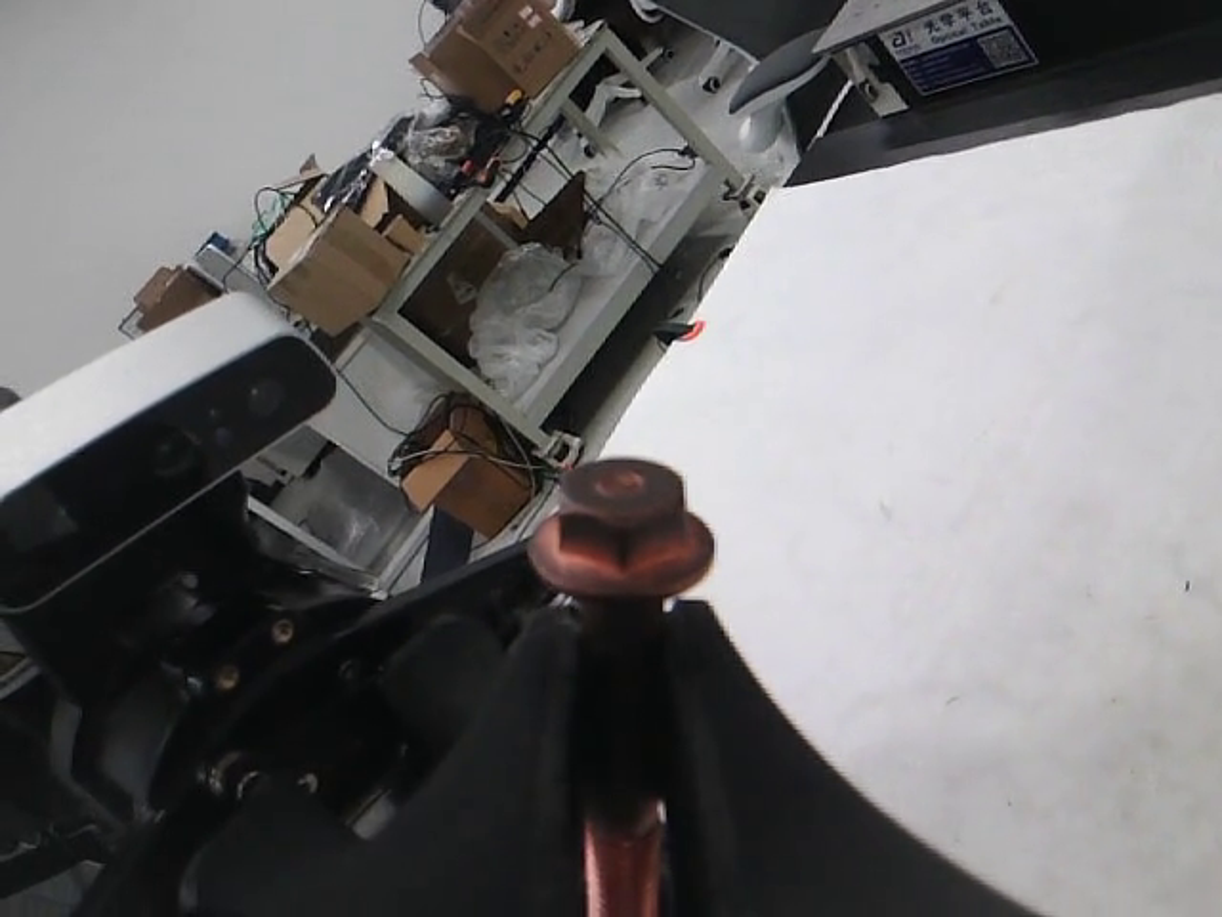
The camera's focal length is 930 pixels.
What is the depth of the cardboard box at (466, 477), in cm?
232.9
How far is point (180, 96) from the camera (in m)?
3.002
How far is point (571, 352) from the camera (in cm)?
242.6
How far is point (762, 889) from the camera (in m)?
0.065
